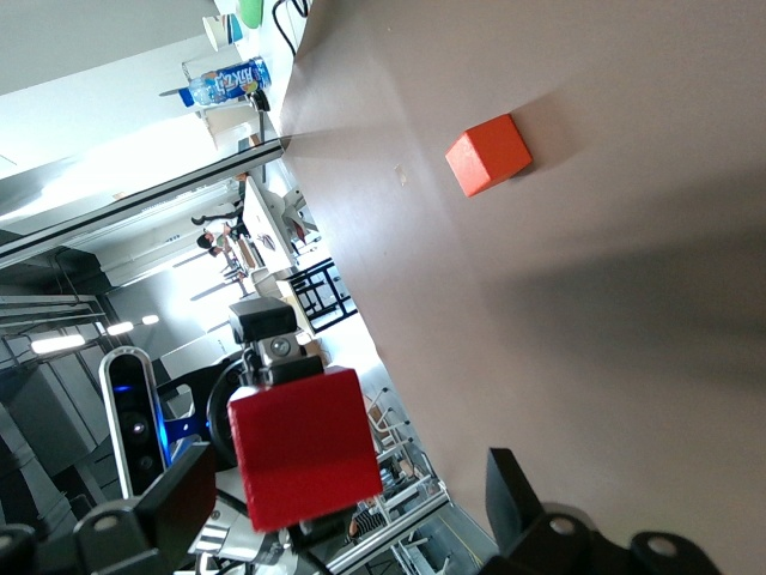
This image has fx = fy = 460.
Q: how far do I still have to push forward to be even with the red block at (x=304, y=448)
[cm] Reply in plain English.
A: 3.1 cm from the fingertips.
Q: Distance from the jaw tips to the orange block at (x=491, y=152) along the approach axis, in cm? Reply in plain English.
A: About 25.6 cm.
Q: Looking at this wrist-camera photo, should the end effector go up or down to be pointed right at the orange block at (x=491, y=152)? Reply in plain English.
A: It's up.
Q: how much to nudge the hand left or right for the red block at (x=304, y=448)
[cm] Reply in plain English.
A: Maybe 2.3 cm left.
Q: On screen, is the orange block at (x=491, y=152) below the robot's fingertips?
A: No.
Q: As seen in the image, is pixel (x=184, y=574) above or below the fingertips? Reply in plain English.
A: In the image, pixel (x=184, y=574) is below the fingertips.
